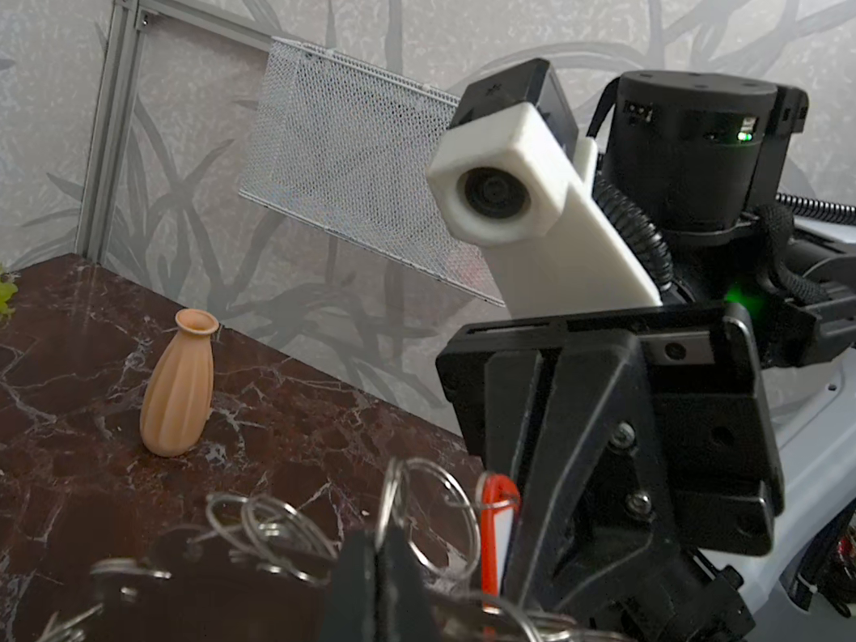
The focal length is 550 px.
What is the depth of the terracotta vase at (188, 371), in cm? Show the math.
Actual span ~ 13.0 cm
Endpoints: (159, 454), (209, 314)
Span in the image = sqrt((209 - 159)**2 + (454 - 314)**2) = 149 px
Distance = focal length * actual span / span in the image = 550 * 13.0 / 149 = 48.0 cm
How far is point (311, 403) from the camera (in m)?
0.669
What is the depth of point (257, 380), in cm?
67.3
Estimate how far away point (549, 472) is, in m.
0.144
